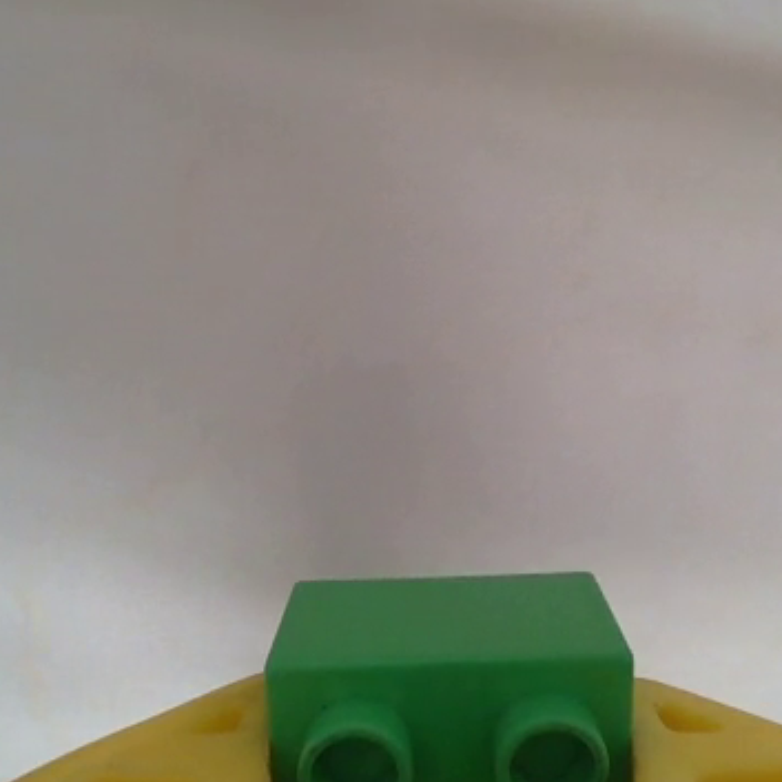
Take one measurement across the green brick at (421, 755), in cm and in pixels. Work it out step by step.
True size ≈ 3.0 cm
Endpoints: (271, 755), (630, 755)
Size in pixels = 630 - 271 = 359 px
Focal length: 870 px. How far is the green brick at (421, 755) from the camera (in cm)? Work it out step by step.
Distance from the camera = focal length · true size / size in pixels = 870 · 3.0 / 359 = 7.3 cm
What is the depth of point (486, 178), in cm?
15.7
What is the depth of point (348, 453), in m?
0.15
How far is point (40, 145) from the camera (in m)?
0.15
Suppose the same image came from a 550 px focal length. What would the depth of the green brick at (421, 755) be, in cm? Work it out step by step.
Distance from the camera = focal length · true size / size in pixels = 550 · 3.0 / 359 = 4.6 cm
